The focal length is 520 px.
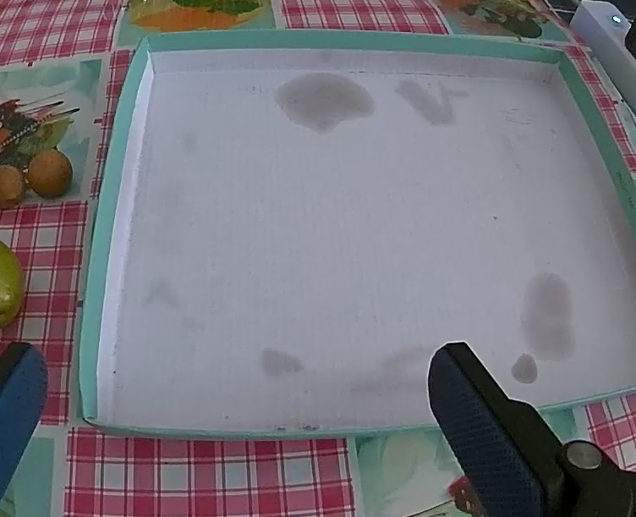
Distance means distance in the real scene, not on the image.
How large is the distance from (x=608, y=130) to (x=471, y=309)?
0.509ft

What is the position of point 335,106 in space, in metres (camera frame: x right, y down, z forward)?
(0.012, -0.093, 0.310)

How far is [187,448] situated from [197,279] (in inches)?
3.21

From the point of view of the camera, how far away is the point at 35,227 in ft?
0.832

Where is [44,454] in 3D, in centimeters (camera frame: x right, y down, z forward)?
(-11.8, 9.2, 19.8)

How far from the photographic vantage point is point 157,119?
29.2 cm

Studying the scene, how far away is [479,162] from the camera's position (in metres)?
0.300

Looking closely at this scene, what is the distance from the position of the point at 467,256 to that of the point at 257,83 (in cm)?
16.6

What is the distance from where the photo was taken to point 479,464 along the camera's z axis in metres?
0.088

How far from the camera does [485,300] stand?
0.257m

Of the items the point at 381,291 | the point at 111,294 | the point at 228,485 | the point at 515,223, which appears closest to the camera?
the point at 228,485

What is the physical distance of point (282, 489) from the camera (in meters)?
0.205

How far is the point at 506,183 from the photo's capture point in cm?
29.5

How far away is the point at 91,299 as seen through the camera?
20.9 centimetres

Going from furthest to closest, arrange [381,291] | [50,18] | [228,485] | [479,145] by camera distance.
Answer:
[50,18] > [479,145] > [381,291] > [228,485]

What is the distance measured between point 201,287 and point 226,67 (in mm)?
153

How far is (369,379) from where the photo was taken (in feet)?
0.762

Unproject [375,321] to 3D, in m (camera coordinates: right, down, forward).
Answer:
(0.028, 0.030, 0.246)

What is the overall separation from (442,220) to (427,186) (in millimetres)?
23

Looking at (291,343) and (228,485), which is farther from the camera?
(291,343)

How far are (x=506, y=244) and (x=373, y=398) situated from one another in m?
0.114

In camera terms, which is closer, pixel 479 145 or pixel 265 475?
pixel 265 475

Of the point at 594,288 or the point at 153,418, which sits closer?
the point at 153,418
